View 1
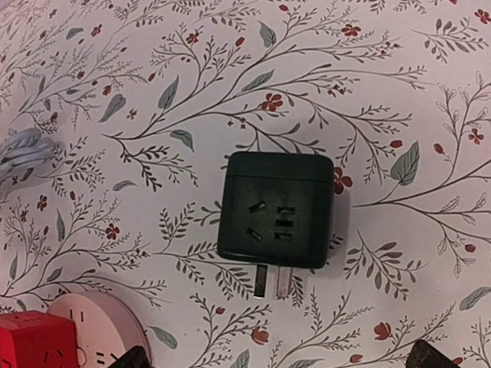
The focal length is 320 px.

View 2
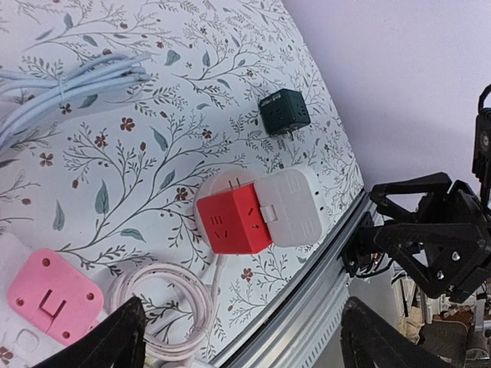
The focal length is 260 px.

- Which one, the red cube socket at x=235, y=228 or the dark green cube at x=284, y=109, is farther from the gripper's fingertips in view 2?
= dark green cube
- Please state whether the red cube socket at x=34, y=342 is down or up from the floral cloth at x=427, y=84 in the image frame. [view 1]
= down
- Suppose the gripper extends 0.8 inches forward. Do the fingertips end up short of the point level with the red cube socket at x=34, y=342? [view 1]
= yes
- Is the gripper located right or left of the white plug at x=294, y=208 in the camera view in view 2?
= left
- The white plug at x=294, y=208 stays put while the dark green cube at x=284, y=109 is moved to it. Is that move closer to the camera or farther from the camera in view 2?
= closer
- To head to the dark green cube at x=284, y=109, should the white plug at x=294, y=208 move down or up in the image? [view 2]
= up
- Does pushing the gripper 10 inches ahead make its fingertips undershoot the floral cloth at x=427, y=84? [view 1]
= no
